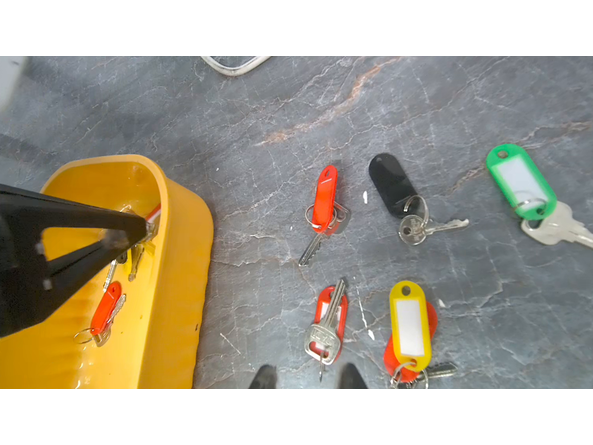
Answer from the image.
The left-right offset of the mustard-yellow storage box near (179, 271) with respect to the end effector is 9.3 centimeters to the left.
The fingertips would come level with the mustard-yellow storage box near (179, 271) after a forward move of 9.0 centimeters.
